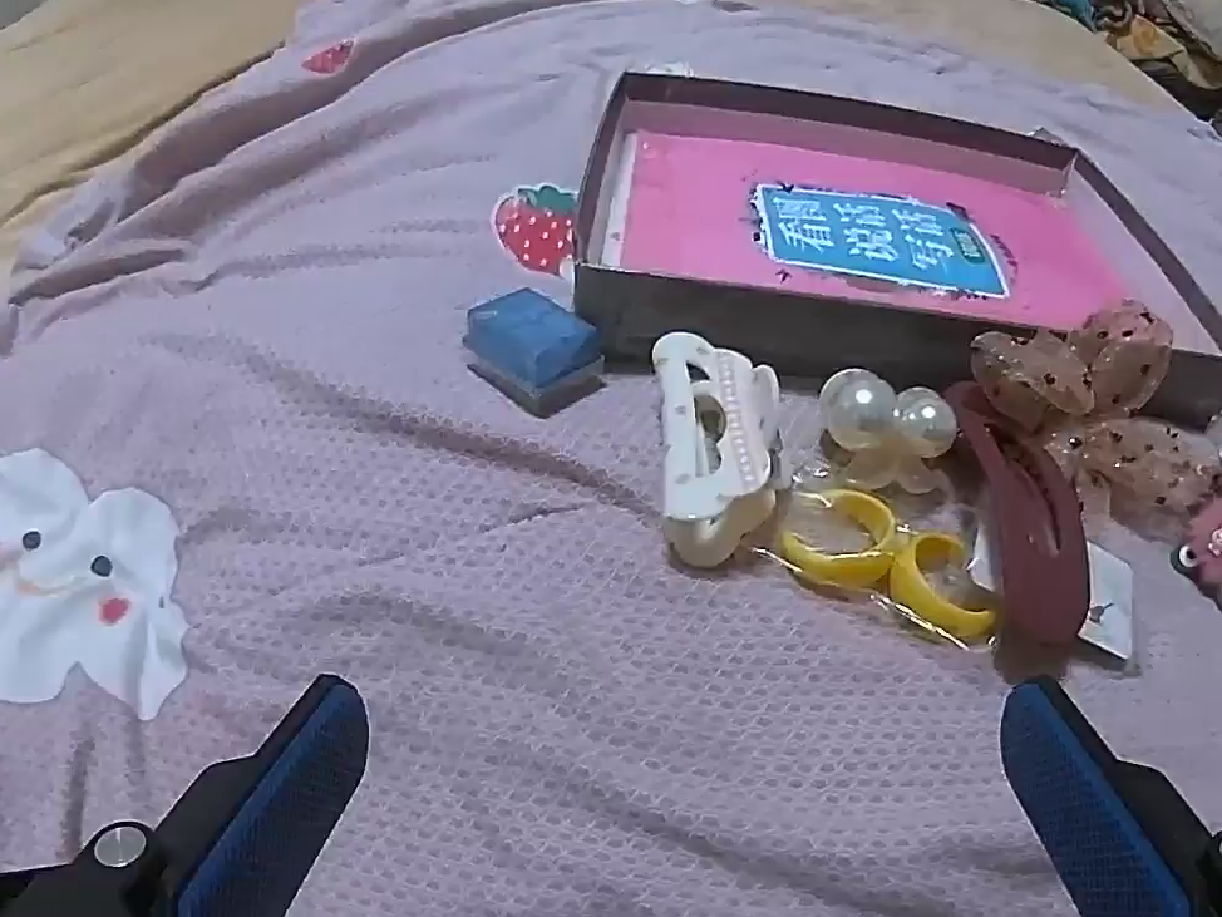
Prompt: is the blue block at pixel <523, 340> thinner than 3 inches across
Reply YES or NO.
Response: YES

